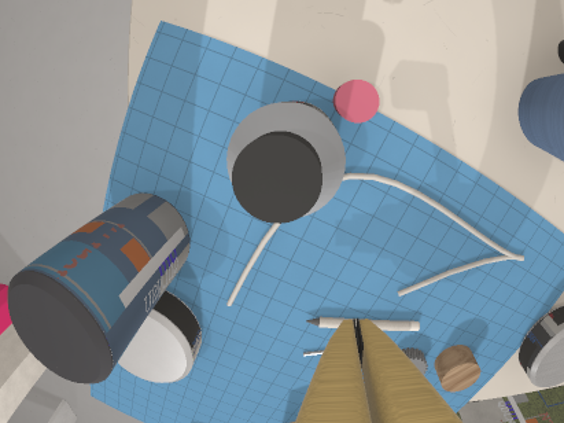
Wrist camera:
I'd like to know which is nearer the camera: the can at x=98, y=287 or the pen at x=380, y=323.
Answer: It looks like the can is nearer.
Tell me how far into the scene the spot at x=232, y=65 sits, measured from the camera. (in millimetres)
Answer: It's about 193 mm away.
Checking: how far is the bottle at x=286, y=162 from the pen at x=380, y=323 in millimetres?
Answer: Around 180 mm.
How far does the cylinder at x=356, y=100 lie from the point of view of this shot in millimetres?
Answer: Roughly 167 mm.
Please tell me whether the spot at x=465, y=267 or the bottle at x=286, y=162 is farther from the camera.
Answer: The spot at x=465, y=267 is more distant.
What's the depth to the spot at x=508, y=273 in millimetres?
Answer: Roughly 219 mm from the viewpoint.
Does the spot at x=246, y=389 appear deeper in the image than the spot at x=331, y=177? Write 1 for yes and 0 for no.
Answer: 1
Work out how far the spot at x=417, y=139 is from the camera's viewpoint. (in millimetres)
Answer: Looks like 196 mm.
